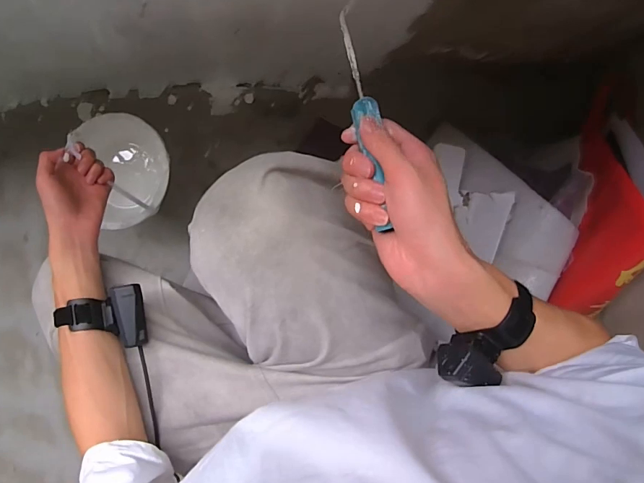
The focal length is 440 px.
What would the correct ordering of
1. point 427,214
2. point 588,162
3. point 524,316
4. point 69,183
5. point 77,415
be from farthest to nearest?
point 588,162, point 69,183, point 77,415, point 524,316, point 427,214

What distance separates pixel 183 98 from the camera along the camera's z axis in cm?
85.3

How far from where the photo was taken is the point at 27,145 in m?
0.806

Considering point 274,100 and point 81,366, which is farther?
point 274,100

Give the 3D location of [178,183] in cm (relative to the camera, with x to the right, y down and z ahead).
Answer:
(-30.6, -11.7, 90.9)

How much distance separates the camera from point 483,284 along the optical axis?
324mm

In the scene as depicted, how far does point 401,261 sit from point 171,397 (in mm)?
327

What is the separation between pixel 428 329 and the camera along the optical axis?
0.549 meters

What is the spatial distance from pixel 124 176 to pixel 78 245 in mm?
313

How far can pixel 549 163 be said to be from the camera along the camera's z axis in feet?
3.036

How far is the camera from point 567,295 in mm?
855

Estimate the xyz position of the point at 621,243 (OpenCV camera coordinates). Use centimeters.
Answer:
(56.9, 3.2, 70.8)

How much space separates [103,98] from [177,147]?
195 mm

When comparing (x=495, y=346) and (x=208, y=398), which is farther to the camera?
(x=208, y=398)

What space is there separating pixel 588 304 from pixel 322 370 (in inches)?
26.48

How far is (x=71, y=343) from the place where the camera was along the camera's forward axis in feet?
1.390

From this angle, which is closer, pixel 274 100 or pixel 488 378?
pixel 488 378

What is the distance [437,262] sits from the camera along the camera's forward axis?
1.046ft

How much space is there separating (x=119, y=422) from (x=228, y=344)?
0.201 meters

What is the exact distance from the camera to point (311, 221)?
0.409 m

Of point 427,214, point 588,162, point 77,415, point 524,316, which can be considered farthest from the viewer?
point 588,162

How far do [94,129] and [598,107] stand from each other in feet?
3.225

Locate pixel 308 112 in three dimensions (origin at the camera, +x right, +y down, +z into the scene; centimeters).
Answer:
(-2.8, -26.7, 89.2)
